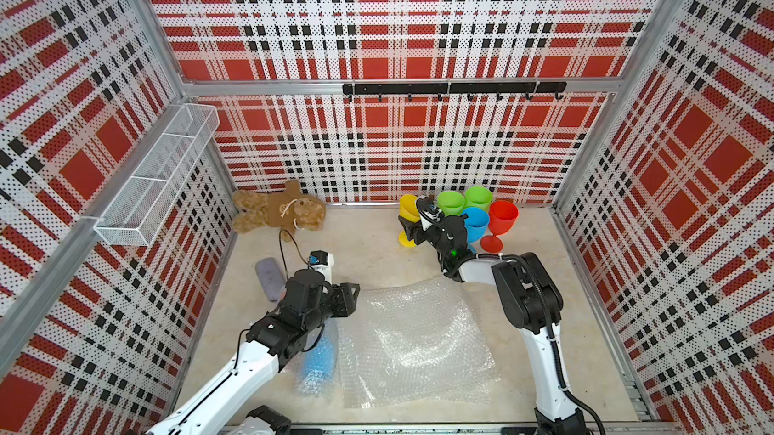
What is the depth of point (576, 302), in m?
0.99
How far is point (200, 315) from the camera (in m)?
1.01
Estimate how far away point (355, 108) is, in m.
0.99
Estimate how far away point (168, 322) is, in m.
0.88
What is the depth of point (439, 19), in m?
0.80
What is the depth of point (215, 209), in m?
1.12
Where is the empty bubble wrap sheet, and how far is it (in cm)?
(421, 342), 86.9 cm
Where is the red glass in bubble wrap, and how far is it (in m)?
(502, 217), 0.980 m
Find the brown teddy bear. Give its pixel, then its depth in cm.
(288, 211), 111.3 cm
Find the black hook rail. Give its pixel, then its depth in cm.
(469, 88), 89.8 cm
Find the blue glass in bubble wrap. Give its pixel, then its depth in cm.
(317, 364), 78.7 cm
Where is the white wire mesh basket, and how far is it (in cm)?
(128, 216), 69.7 cm
